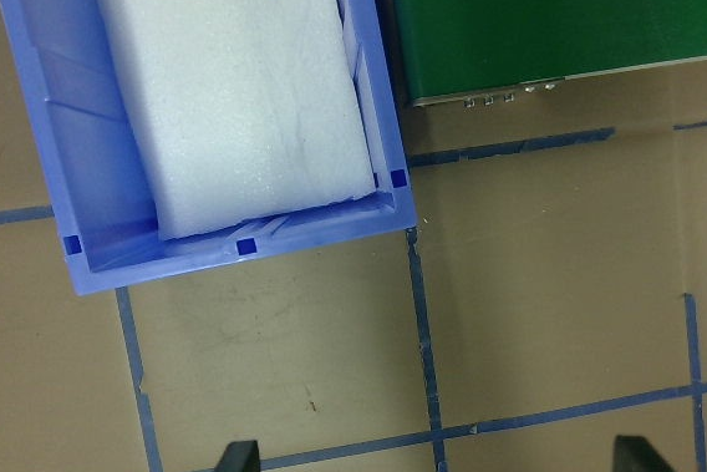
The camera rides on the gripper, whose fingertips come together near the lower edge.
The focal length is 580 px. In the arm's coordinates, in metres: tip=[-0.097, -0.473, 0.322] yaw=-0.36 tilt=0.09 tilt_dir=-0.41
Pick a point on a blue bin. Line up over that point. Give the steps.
Blue bin: pixel (100, 192)
Going straight down, the gripper lands at: (369, 271)
Error right in the picture ≈ -0.173 m
Error up in the picture ≈ 0.070 m
Picture right, in the arm's axes = (cos(yaw), sin(yaw)) = (cos(-0.36), sin(-0.36)) = (0.936, -0.352)
Picture up, in the arm's axes = (-sin(yaw), cos(yaw)) = (0.352, 0.936)
Move = error right * picture right + error up * picture up = -0.173 * (0.936, -0.352) + 0.070 * (0.352, 0.936) = (-0.137, 0.126) m
Goal = tip + move = (-0.097, -0.473) + (-0.137, 0.126) = (-0.234, -0.347) m
Length of the move = sqrt((-0.137)^2 + 0.126^2) = 0.186 m
Already lined up (within 0.02 m)? 0.186 >= 0.02, so no
